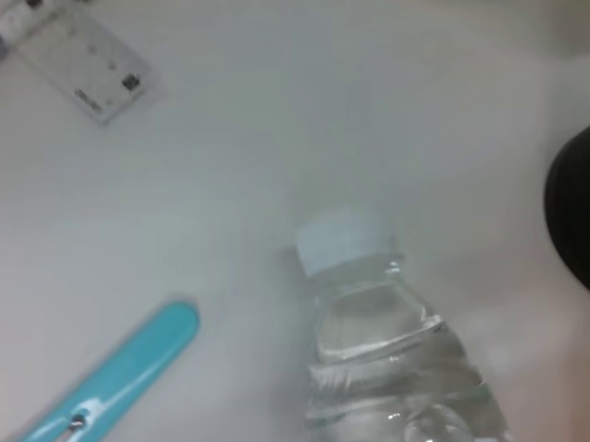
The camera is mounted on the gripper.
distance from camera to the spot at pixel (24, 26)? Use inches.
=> 10.1 inches.
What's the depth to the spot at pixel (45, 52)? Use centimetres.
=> 25.2 centimetres.
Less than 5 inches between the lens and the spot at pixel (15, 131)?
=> No.
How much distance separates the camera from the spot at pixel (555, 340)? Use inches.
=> 10.4 inches.
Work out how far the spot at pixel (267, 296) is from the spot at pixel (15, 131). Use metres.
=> 0.108 metres.
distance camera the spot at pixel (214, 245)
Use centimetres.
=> 25.5 centimetres.
